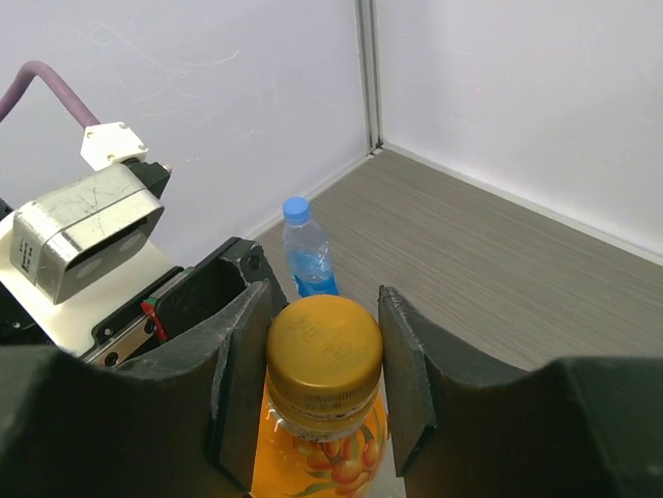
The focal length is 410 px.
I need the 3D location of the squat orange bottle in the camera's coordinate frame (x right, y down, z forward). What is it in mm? -3, 61, 132
